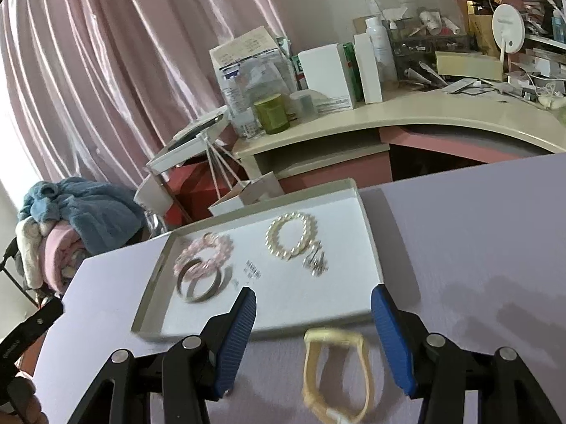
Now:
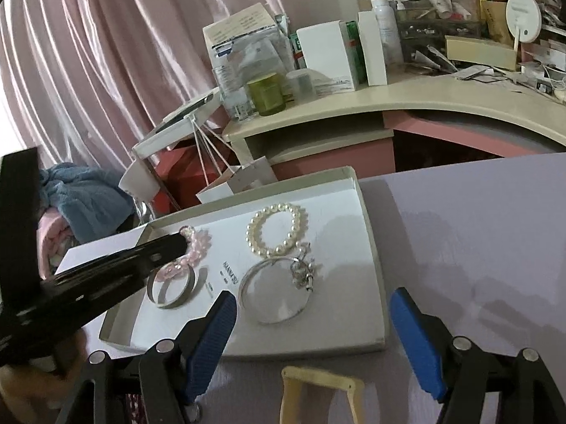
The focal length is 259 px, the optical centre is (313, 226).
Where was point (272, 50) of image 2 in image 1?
[276, 72]
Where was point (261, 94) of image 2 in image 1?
[267, 114]
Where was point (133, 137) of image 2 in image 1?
[143, 154]
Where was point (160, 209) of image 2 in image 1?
[172, 222]
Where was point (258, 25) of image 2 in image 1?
[262, 48]
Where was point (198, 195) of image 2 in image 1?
[210, 208]
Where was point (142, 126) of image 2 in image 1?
[151, 144]
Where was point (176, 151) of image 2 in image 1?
[187, 167]
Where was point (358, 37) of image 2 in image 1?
[354, 58]
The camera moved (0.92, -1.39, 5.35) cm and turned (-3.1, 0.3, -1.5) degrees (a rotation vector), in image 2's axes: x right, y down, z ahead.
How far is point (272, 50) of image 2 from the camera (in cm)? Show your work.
Match in image 1: (276, 72)
Lens distortion: too large to triangulate
Depth: about 52.2 cm
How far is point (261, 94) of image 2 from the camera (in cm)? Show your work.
Match in image 1: (267, 114)
Lens distortion: too large to triangulate
Depth: about 54.2 cm
